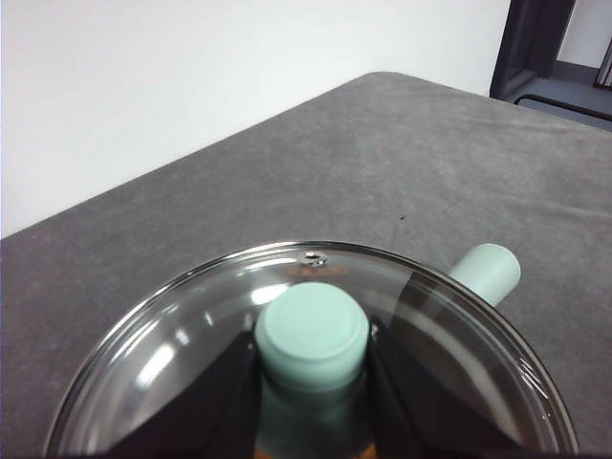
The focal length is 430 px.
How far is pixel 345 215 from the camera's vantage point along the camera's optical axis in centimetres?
47.1

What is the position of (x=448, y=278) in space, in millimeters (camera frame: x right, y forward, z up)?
(57, 183, -21)

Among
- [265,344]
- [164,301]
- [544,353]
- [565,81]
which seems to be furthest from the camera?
[565,81]

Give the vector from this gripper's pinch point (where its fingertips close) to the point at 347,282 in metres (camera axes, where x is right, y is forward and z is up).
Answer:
(0.014, 0.068, 0.006)

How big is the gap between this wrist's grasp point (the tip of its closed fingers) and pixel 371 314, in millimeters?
70

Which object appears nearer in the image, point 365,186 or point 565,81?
point 365,186

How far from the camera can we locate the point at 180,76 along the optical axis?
0.519 m

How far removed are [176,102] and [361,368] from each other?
19.46 inches

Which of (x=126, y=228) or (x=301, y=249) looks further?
(x=126, y=228)

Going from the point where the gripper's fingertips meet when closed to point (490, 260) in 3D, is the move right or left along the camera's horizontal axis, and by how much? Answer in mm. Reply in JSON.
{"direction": "right", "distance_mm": 98}

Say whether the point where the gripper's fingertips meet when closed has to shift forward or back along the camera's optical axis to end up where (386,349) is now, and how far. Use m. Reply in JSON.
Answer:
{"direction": "back", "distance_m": 0.024}

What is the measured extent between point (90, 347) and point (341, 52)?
0.584 m

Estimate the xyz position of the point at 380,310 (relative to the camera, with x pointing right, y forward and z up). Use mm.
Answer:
(29, 189, -35)

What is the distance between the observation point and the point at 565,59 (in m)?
2.755

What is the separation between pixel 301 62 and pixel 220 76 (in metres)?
0.153

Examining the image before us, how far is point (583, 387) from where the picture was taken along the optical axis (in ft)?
1.035

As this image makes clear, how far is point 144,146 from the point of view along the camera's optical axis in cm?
52.3

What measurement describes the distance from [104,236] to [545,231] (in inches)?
17.80

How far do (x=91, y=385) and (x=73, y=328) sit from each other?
9.46 inches

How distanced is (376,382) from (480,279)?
6.31 inches

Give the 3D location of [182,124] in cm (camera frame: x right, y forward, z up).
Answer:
(-16.5, 54.9, 13.3)

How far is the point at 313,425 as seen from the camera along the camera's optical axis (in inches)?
4.39

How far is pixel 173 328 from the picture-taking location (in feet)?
0.578

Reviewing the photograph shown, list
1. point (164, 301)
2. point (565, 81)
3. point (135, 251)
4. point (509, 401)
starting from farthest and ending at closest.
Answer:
point (565, 81) > point (135, 251) > point (164, 301) > point (509, 401)

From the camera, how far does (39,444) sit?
28.3cm

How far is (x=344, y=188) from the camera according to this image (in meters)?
0.512

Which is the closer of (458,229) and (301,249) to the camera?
(301,249)
